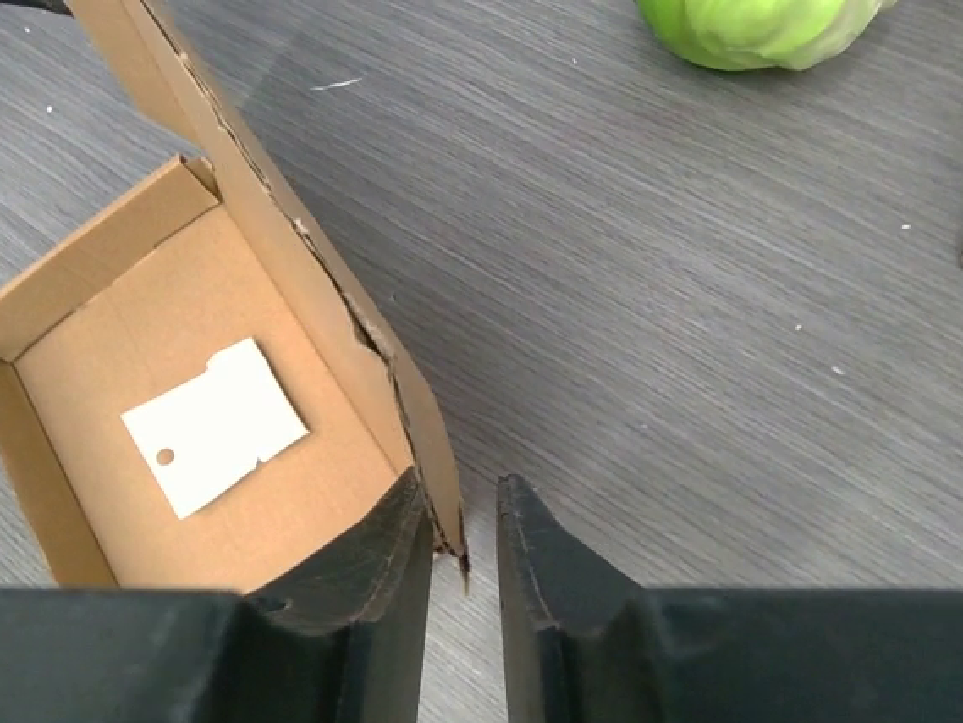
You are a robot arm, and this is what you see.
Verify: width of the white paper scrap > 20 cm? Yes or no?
no

